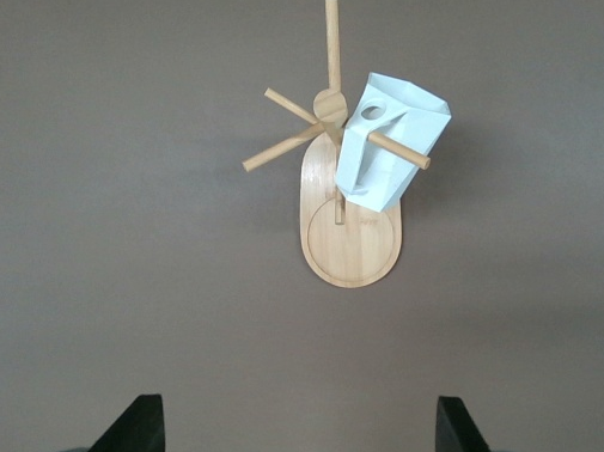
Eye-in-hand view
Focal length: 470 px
Q: Estimate how far the spot at column 404, row 403 lies from the spot at column 108, row 225 in the physical scene. Answer in metres.
A: Around 0.501 meters.
Q: what depth is the spot at column 108, row 225 at
Answer in metres.
A: Around 0.694 meters.
Q: Range to the spot at column 434, row 201 (metres)?
A: Around 0.621 meters.
Q: How far back from the lens is the spot at column 110, row 421 (metres)?
A: Around 0.710 meters.
Q: At what distance from the camera does the spot at column 110, row 383 appear (metres)?
A: Around 0.707 meters.
Q: please estimate depth for the spot at column 372, row 289
Answer in metres.
A: Around 0.639 meters.
Q: i need the depth for the spot at column 404, row 403
Answer in metres.
A: Around 0.640 meters.
